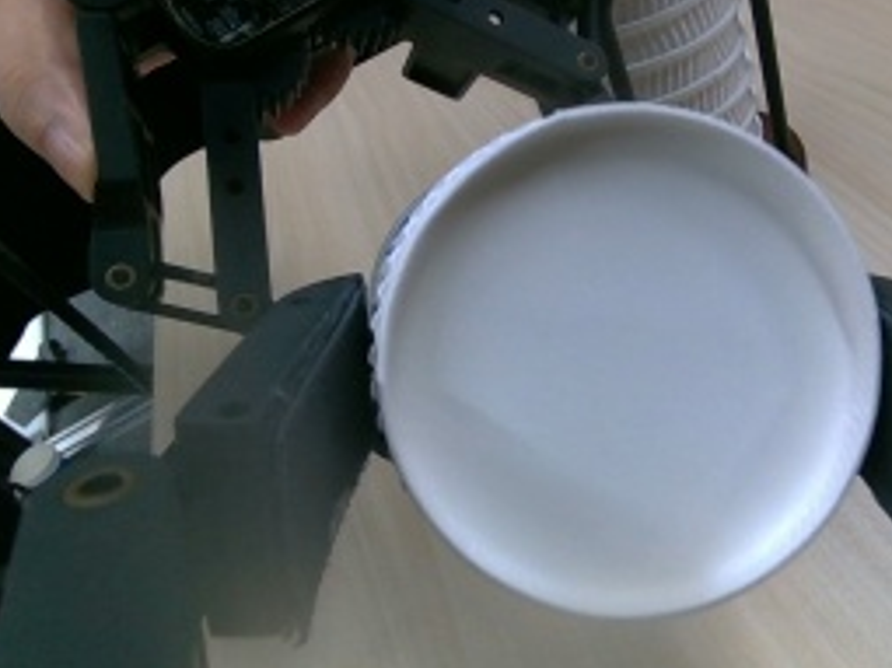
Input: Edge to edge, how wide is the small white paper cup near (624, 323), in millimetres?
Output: 55mm
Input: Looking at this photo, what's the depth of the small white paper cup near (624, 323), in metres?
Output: 0.084m
